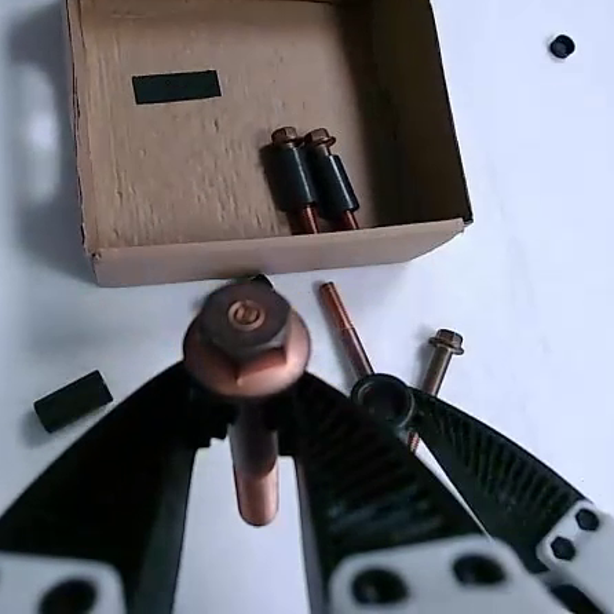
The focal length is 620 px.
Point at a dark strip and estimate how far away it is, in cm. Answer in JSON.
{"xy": [175, 87], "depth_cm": 36.3}
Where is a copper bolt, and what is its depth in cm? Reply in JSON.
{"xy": [353, 346], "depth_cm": 34.0}
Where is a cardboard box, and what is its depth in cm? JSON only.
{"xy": [313, 39], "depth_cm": 39.3}
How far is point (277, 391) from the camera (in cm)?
11.5
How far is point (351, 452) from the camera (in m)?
0.103
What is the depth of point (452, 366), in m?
0.359
